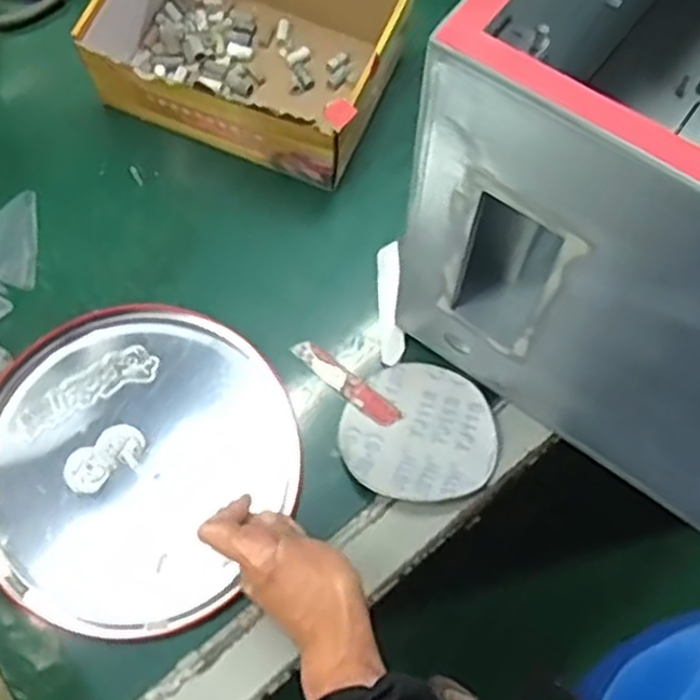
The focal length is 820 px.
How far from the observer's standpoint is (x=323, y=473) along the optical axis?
619mm

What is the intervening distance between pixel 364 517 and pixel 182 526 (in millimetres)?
133

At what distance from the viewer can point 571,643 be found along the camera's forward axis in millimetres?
1211

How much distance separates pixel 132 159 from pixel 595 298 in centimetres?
43.0

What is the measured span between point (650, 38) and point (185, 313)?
479 mm

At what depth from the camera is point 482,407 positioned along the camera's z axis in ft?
2.040

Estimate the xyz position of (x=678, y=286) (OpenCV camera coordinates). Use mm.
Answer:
(154, -30, 393)

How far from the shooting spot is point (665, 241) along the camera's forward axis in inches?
14.70

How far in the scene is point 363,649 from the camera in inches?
18.48

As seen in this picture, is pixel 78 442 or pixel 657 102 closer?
pixel 78 442

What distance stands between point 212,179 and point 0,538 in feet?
1.084

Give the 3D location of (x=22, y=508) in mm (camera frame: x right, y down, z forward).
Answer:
(-242, 117, 596)

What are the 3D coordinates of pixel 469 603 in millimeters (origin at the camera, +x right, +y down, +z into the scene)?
(173, 368, 1215)

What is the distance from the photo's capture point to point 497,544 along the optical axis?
1203 mm

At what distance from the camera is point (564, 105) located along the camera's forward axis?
35.4cm

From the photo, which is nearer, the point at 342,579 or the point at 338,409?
the point at 342,579

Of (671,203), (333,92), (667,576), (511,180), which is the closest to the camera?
(671,203)

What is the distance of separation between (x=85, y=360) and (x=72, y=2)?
1.163 feet

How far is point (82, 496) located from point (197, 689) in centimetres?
16.0

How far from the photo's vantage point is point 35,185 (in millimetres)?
696

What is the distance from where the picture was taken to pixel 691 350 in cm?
42.4

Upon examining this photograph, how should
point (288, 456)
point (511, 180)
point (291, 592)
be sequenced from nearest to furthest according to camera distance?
point (511, 180)
point (291, 592)
point (288, 456)

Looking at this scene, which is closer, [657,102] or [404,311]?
[404,311]
